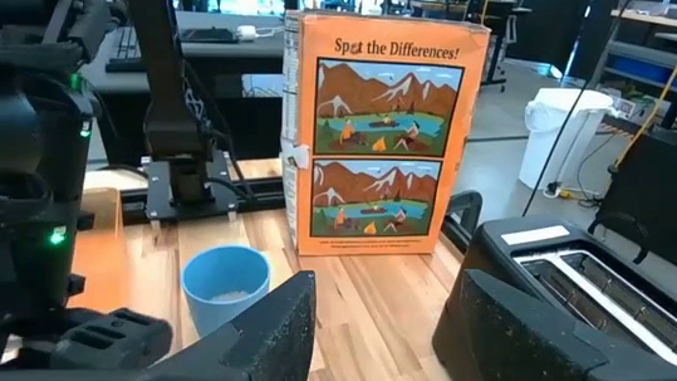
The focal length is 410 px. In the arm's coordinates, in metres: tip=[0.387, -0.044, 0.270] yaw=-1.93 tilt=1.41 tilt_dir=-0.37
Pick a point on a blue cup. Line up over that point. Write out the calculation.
Blue cup: at (227, 286)
Going straight down, the gripper lands: below the picture
Gap right in the picture ~ -0.122 m
Gap up in the picture ~ 0.240 m
Picture right, in the arm's axes = (cos(yaw), sin(yaw)) = (cos(-1.93), sin(-1.93)) = (-0.352, -0.936)
Picture up, in the arm's axes = (-sin(yaw), cos(yaw)) = (0.936, -0.352)
Move = gap right * picture right + gap up * picture up = -0.122 * (-0.352, -0.936) + 0.240 * (0.936, -0.352) = (0.268, 0.030) m
Goal = tip + move = (0.387, -0.044) + (0.268, 0.030) = (0.655, -0.014) m
Distance to move = sqrt(0.268**2 + 0.030**2) = 0.270 m
Lined up before moving (within 0.02 m)? 0.270 >= 0.02, so no
